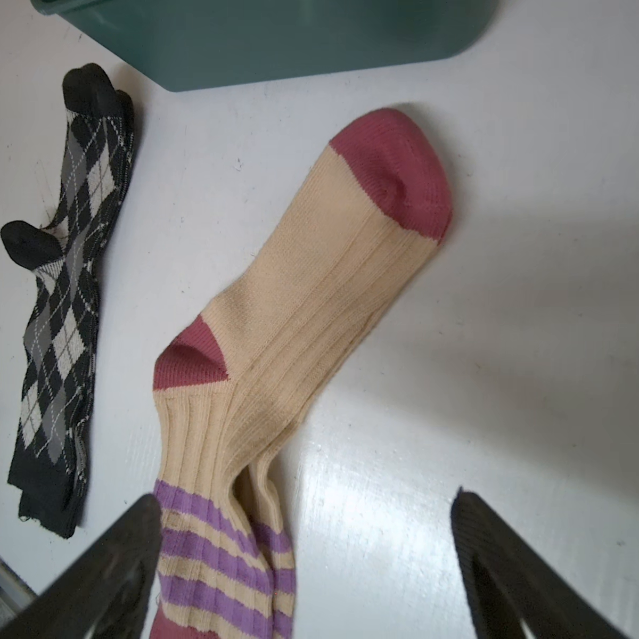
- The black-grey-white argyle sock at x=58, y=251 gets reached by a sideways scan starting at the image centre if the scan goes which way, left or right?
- Left.
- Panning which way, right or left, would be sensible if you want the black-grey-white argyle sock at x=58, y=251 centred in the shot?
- Left.
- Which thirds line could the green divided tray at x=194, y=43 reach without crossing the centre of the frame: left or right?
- Left.
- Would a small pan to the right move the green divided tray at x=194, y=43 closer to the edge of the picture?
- Yes.
